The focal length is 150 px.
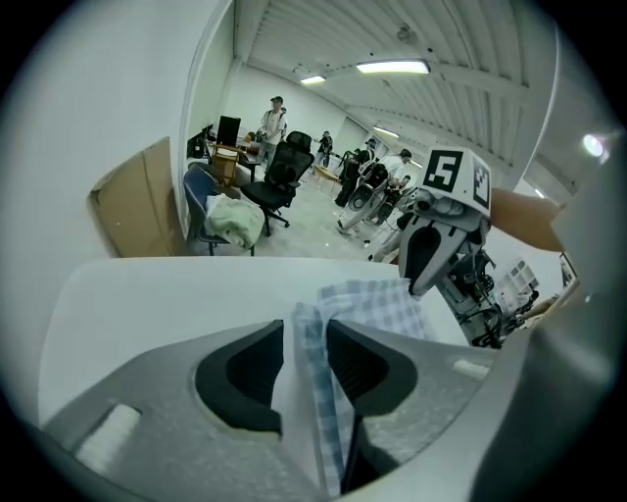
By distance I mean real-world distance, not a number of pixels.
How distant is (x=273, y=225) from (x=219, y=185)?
0.85m

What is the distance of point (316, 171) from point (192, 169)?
4.26 metres

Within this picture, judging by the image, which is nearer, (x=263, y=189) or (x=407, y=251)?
(x=407, y=251)

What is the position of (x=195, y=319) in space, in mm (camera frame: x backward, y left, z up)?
(-91, 88, -53)

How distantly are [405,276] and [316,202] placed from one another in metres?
3.02

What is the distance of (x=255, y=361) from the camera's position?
71 millimetres

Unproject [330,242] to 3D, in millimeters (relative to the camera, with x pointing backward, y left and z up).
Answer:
(-2175, -307, 101)

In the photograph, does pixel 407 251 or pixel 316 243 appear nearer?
pixel 407 251

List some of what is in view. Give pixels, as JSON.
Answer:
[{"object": "pants", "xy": [377, 304]}]

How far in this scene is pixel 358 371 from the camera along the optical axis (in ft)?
0.24

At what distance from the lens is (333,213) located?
296.5 centimetres

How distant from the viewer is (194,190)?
71.5cm

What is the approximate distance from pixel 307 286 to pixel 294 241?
1.73m

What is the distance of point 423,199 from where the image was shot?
16.3 centimetres

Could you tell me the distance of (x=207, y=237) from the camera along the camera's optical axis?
2.782 feet

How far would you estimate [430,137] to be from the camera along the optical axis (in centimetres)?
265.7

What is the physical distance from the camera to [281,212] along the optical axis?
2.21m

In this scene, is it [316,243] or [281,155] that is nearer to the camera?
[281,155]
